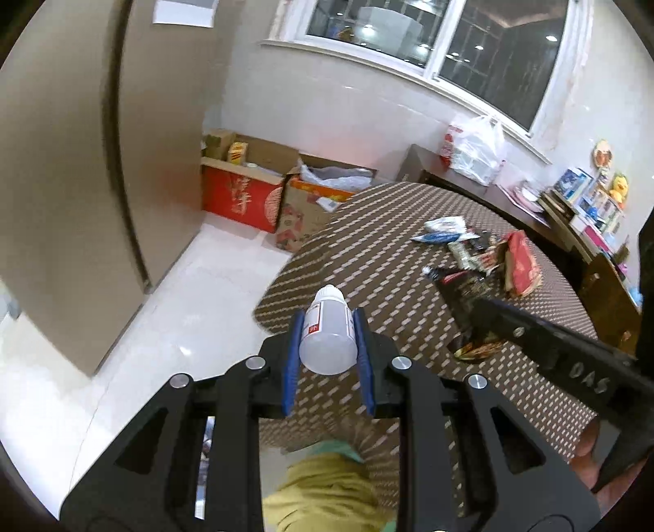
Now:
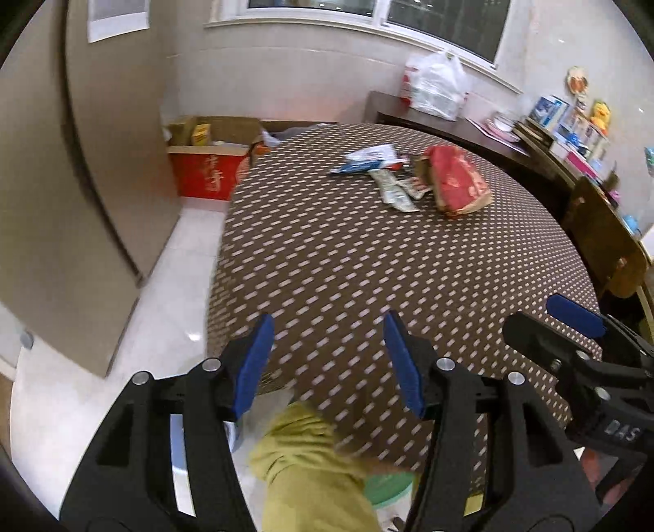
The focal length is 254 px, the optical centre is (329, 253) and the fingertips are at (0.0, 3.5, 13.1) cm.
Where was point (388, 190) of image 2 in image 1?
[464, 265]
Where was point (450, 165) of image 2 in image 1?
[518, 250]
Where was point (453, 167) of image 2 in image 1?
[520, 251]
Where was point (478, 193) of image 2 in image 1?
[534, 276]
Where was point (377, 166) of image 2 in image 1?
[455, 240]
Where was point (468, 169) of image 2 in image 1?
[528, 253]
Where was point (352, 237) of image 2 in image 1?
[435, 306]
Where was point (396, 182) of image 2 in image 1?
[470, 257]
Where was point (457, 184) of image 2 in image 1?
[522, 269]
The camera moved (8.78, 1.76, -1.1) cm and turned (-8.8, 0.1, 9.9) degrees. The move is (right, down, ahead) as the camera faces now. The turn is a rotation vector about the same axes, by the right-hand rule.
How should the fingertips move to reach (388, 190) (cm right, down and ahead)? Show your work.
Match in image 1: (464, 265)
Lens distortion: too large to triangulate
Depth by eye ≈ 27.3 cm
Right of the camera ≈ 6.7 cm
Down from the camera ≈ -7.0 cm
Offset = (right, down, depth) - fingertips = (6.7, -7.0, 27.3) - (0.0, 3.5, 13.1) = (6.7, -10.5, 14.2) cm
Between the fingers? no
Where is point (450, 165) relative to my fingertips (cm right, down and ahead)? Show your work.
Match in image 1: (518, 250)
Lens distortion: too large to triangulate
Depth by eye ≈ 25.5 cm
Right of the camera ≈ 13.9 cm
Down from the camera ≈ -10.1 cm
Offset = (right, down, depth) - fingertips = (13.9, -10.1, 25.5) - (0.0, 3.5, 13.1) = (13.9, -13.6, 12.4) cm
Between the fingers? no
